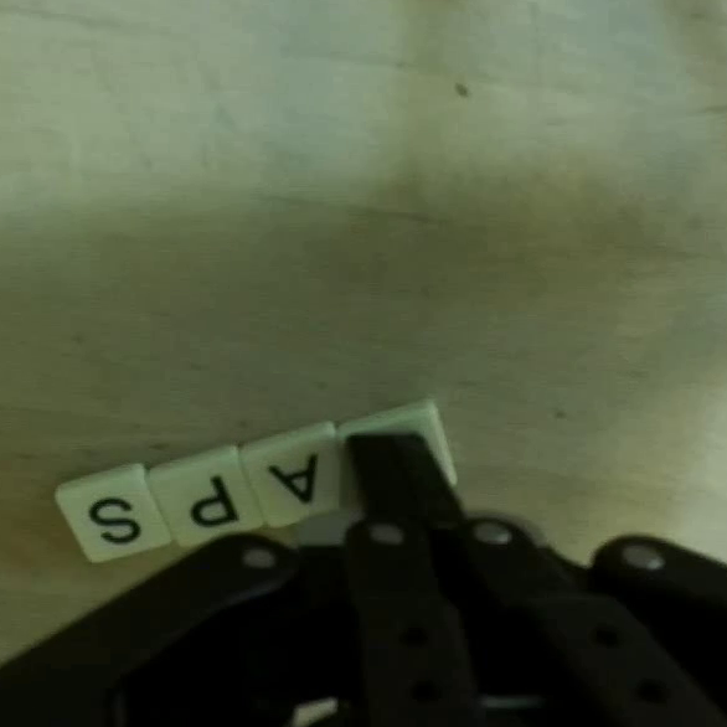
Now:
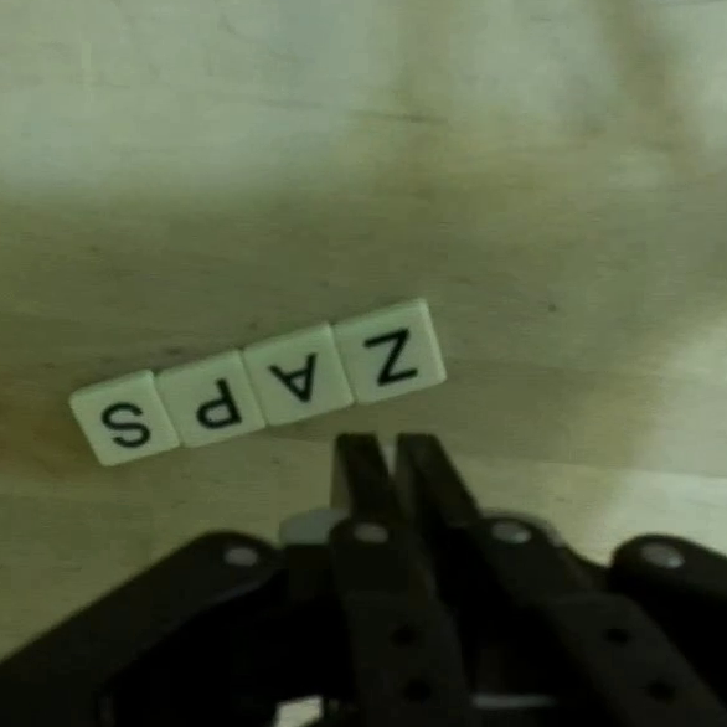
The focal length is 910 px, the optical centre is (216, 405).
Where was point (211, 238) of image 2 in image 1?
[203, 333]
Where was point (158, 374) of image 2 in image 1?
[149, 469]
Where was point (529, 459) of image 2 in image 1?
hidden
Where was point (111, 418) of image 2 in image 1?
[98, 513]
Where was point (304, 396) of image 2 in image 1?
[305, 497]
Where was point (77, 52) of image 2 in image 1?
[67, 140]
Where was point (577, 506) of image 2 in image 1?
hidden
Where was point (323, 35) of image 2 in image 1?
[326, 131]
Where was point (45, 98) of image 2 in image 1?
[32, 185]
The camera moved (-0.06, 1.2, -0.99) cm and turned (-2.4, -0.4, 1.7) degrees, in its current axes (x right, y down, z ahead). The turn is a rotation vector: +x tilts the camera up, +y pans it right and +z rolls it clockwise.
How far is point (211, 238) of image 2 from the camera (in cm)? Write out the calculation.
Match in image 1: (203, 333)
Lens distortion: small
Without the rotation = (203, 333) rotated by (2.4, 0.4, -1.7) degrees = (207, 295)
Disparity in y = 295 - 238 = 57 px
Pixels from centre = 295 - 405 = -110 px
Depth = (focal length * move down - pixels from centre * move ahead) / disparity = (910 * 1.2 - (-110) * (-0.99)) / 57 = (1092 - 108.9) / 57 = 983.1 / 57 = 17.2 cm
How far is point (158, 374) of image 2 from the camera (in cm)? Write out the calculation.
Match in image 1: (149, 469)
Lens distortion: small
Without the rotation = (149, 469) rotated by (2.4, 0.4, -1.7) degrees = (157, 433)
Disparity in y = 433 - 374 = 59 px
Pixels from centre = 433 - 405 = 28 px
Depth = (focal length * move down - pixels from centre * move ahead) / disparity = (910 * 1.2 - 28 * (-0.99)) / 59 = (1092 - (-27.72)) / 59 = 1119.72 / 59 = 19.0 cm
